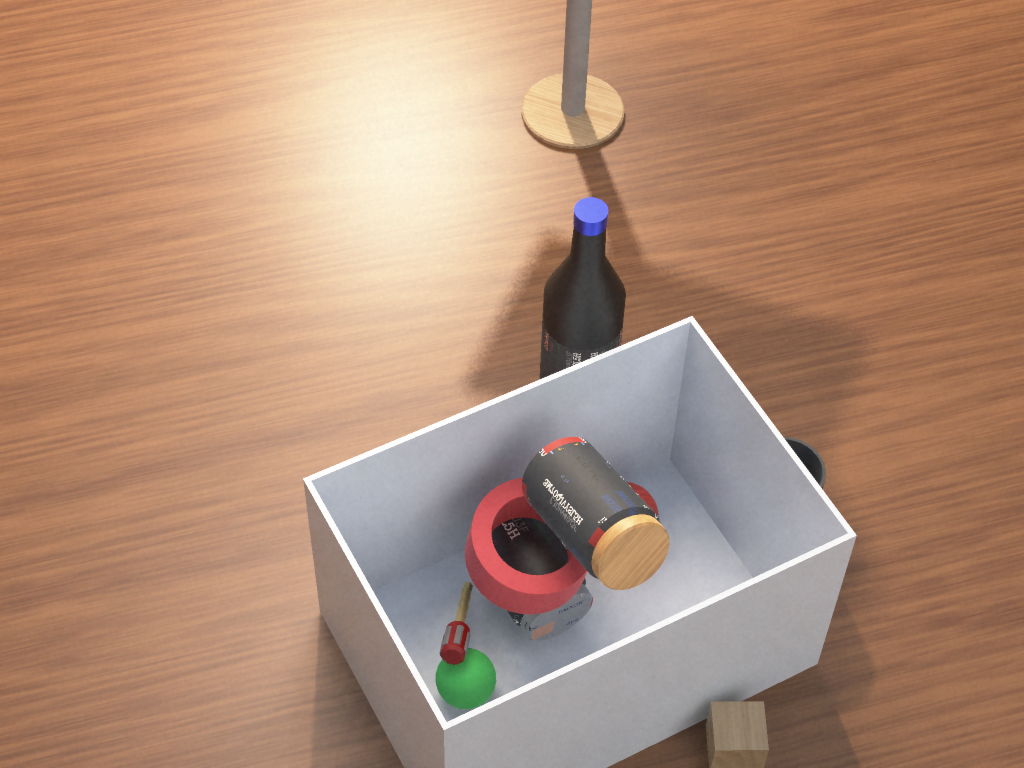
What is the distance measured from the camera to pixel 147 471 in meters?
1.853

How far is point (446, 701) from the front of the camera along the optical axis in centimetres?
168.1

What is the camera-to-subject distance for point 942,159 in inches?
83.52

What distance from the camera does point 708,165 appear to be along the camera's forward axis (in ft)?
6.922

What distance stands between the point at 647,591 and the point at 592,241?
0.340 m

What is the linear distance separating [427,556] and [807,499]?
14.69 inches

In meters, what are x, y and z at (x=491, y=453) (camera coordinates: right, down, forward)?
(-0.018, 0.062, 1.695)

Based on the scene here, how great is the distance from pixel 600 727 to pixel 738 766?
14.5cm

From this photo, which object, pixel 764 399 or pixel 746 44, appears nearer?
pixel 764 399

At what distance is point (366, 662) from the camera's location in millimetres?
1643

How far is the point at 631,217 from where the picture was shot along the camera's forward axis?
2062 mm

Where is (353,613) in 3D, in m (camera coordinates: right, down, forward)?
(-0.134, 0.194, 1.611)

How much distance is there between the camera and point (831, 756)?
168.4cm

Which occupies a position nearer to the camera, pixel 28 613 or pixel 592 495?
pixel 592 495

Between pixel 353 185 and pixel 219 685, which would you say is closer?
pixel 219 685

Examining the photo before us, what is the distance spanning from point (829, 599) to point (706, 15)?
0.878m

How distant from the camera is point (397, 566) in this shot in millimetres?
1762
